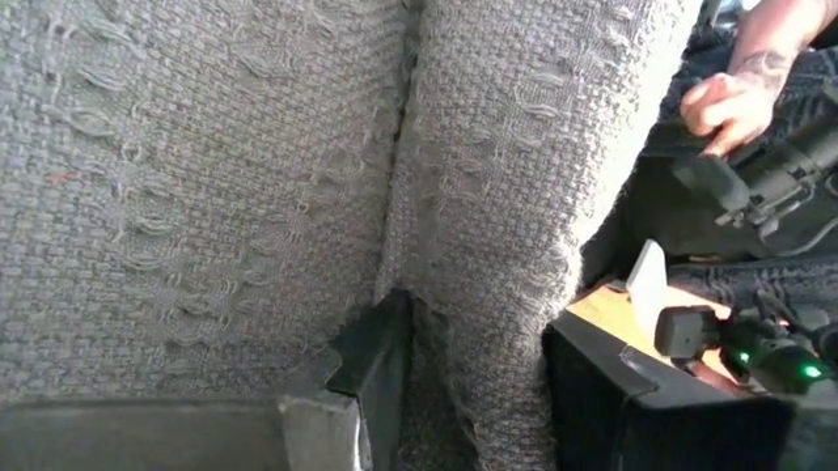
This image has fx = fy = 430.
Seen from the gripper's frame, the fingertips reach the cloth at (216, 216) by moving 4.9 centimeters to the left, 3.2 centimeters up and 2.0 centimeters back.
